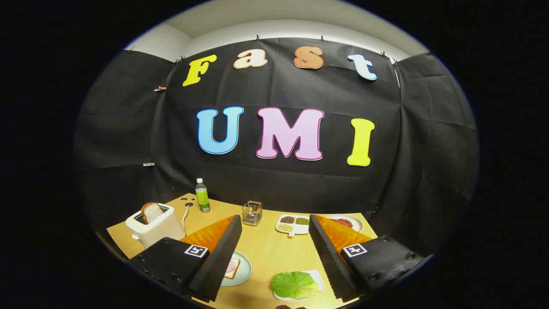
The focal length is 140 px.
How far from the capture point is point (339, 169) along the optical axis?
740 mm

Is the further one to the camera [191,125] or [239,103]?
[191,125]

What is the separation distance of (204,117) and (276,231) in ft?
2.83

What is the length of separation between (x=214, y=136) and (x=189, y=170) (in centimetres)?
35.5

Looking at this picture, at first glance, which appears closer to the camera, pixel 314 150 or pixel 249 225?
pixel 249 225

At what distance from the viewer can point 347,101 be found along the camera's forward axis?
2.219ft

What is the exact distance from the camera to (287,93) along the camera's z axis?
0.71 m

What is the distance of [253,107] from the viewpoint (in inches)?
29.18

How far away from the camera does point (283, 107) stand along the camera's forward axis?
72.2 cm

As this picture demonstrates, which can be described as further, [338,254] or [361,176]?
[361,176]

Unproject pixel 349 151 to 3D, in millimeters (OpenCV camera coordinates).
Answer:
(400, -58, 719)

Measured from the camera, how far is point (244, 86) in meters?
0.73

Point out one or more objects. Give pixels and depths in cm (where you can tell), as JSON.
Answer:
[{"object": "white cord", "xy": [185, 215]}, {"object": "leafy greens", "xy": [294, 284]}, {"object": "round pale plate", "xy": [243, 271]}, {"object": "small bottle", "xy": [202, 196], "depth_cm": 63.1}, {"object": "white toaster", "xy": [161, 227]}, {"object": "little clear holder", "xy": [252, 213]}]

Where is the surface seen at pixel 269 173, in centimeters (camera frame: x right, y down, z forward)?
(-5.1, 8.3, 78.5)

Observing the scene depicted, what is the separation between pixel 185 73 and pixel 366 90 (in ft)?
4.63

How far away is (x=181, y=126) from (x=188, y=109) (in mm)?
155

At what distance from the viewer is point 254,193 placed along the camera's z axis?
0.81 metres

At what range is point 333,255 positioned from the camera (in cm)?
6.7
